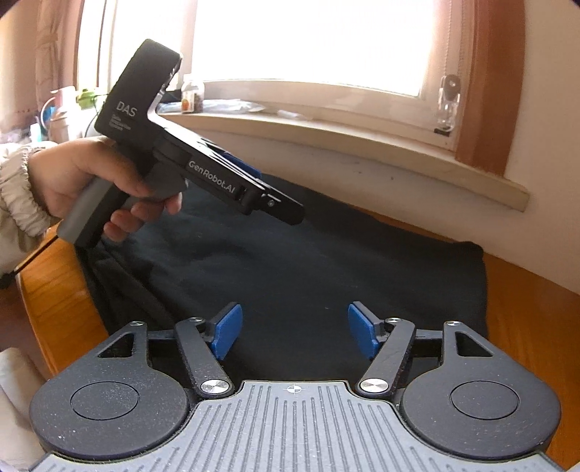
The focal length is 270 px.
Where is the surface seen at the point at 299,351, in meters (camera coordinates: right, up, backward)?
(0.003, -0.074, -0.182)

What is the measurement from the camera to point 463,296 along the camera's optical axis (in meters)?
0.227

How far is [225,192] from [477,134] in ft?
1.037

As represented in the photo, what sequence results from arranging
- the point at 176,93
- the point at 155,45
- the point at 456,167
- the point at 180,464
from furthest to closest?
the point at 176,93 → the point at 456,167 → the point at 155,45 → the point at 180,464

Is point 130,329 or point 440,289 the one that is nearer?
point 130,329

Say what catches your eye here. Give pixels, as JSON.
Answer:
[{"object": "wooden worktop", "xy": [526, 312]}]

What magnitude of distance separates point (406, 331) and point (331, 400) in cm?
4.3

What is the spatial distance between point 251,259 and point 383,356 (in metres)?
0.202

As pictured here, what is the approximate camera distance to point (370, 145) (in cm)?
31.7

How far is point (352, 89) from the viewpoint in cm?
40.4

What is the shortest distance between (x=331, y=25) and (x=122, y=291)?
0.540 metres

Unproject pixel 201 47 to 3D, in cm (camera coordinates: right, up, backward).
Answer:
(-24.8, 52.3, -53.5)

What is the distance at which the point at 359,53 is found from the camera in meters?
0.387

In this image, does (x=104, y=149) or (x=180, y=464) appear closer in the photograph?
(x=180, y=464)

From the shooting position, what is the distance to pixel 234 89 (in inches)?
20.69

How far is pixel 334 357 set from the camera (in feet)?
0.590

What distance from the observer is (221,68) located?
0.542 metres

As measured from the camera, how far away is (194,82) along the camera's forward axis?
464 mm
